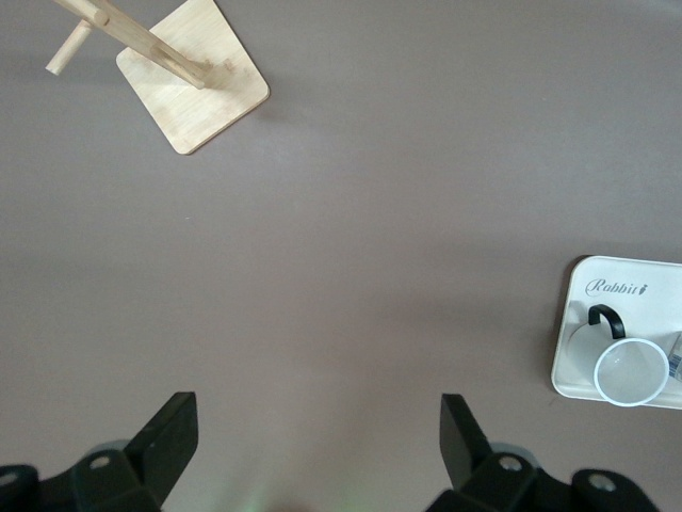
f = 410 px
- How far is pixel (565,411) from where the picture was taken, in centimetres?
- 64cm
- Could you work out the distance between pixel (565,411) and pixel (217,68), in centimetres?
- 72cm
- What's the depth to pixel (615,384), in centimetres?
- 58cm
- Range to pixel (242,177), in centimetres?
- 60cm
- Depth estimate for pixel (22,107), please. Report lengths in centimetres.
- 59cm
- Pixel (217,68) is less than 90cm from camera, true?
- Yes
